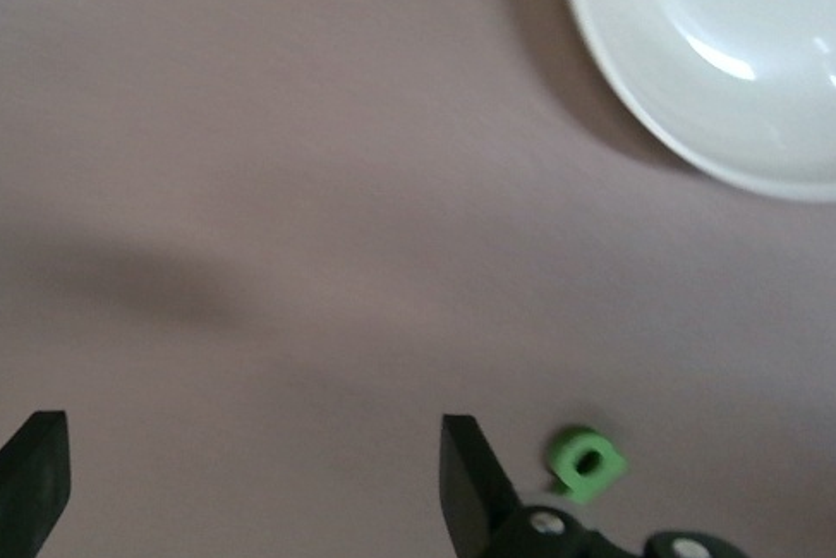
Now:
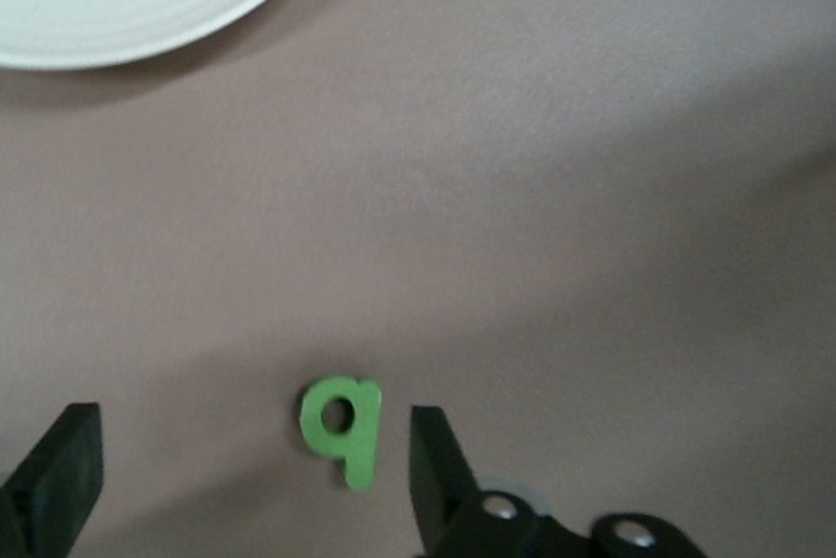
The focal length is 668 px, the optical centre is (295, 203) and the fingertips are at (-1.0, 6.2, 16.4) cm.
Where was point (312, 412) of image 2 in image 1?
[577, 451]
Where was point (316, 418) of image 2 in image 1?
[572, 458]
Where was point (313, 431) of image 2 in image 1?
[566, 467]
